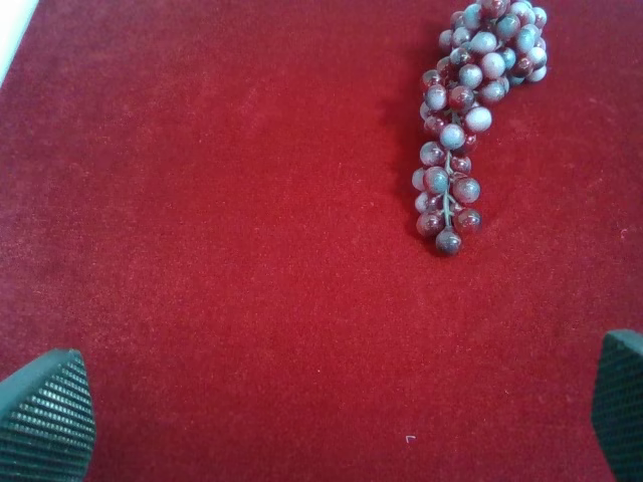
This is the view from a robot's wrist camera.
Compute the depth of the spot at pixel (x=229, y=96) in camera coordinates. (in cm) 50.8cm.
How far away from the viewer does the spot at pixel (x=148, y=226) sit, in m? 0.434m.
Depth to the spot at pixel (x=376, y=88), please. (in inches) 20.4in.
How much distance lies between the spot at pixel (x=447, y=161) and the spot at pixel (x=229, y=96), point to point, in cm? 18.9cm.
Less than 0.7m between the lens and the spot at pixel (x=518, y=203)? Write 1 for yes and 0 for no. 1
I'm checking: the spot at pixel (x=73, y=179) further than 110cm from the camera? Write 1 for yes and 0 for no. 0
